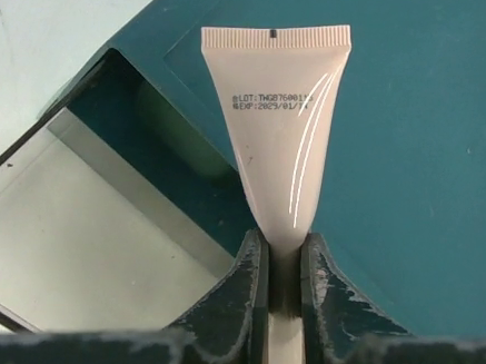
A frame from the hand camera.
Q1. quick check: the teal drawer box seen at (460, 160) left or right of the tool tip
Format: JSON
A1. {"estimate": "right"}

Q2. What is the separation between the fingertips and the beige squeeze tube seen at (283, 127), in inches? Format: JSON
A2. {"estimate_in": 1.6}

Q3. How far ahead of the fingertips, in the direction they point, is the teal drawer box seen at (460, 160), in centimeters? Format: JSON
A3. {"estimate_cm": 9.6}

